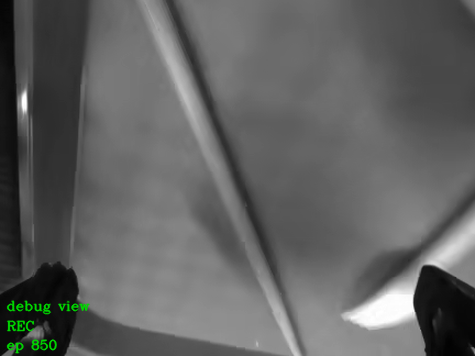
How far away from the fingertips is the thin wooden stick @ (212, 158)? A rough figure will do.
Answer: 2 inches, roughly.
